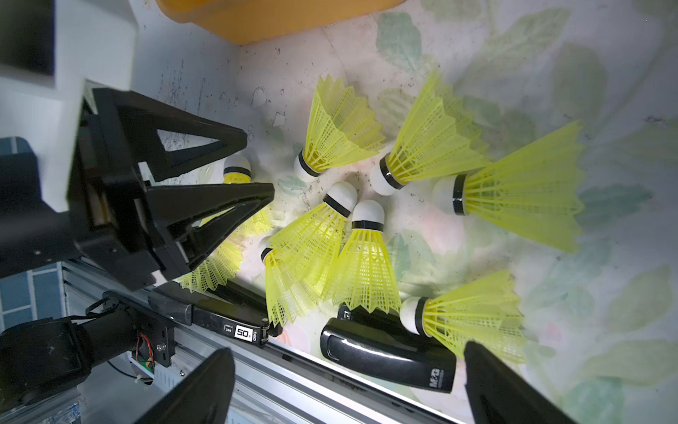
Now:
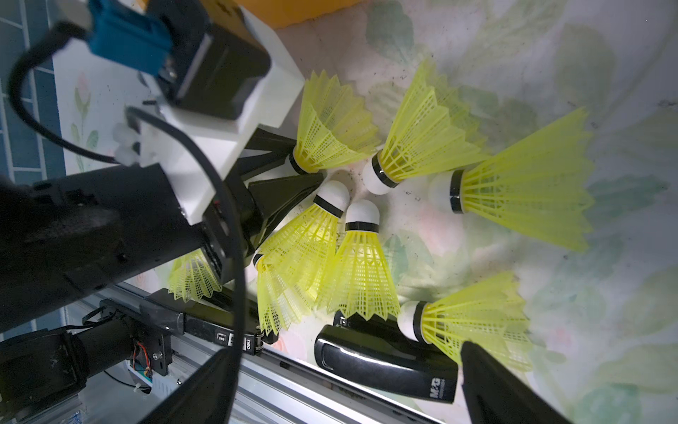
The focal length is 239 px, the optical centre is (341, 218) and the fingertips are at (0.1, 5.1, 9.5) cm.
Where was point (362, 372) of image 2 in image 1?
[366, 362]
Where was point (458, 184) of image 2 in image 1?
[461, 188]
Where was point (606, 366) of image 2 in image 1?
[593, 360]
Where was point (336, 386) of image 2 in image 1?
[337, 378]
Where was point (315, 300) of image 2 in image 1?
[321, 294]
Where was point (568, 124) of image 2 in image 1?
[563, 135]
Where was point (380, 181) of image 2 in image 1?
[387, 183]
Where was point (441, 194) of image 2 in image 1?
[444, 197]
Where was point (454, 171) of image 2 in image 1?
[457, 175]
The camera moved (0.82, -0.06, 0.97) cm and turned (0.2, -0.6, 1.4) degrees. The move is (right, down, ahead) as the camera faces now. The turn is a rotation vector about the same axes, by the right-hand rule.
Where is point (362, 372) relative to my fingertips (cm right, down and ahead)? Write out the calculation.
In image 1: (366, 362)
Lens distortion: small
With the camera's turn undone = (366, 362) rotated by (-0.2, 0.6, -1.4) degrees = (372, 363)
Shift in x = 372 - 362 = 10 px
Pixels from centre = 372 - 341 = 31 px
Depth = (focal length × move right - pixels from centre × move ahead) / shift = (239 × 0.82 - 31 × 0.97) / 10 = (195.98 - 30.07) / 10 = 165.91 / 10 = 16.6 cm
Right of the camera ≈ 1.4 cm
Down from the camera ≈ 9.9 cm
Offset = (right, down, depth) - fingertips = (1.4, 9.9, 16.6) - (0.1, 5.1, 9.5) = (1.3, 4.8, 7.1) cm
Is that point where the fingertips would close? no
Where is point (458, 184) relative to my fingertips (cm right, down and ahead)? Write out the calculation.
In image 1: (461, 188)
Lens distortion: small
With the camera's turn undone = (461, 188) rotated by (-0.2, 0.6, -1.4) degrees = (463, 186)
Shift in x = 463 - 458 = 5 px, too small to triangulate
Depth by eye ≈ 15.1 cm
Right of the camera = (x - centre x) × depth / focal length = (458 - 341) × 15.1 / 239 = 7.4 cm
Down from the camera = (y - centre y) × depth / focal length = (184 - 218) × 15.1 / 239 = -2.1 cm
Offset = (right, down, depth) - fingertips = (7.4, -2.1, 15.1) - (0.1, 5.1, 9.5) = (7.3, -7.2, 5.6) cm
Is that point where the fingertips would close? no
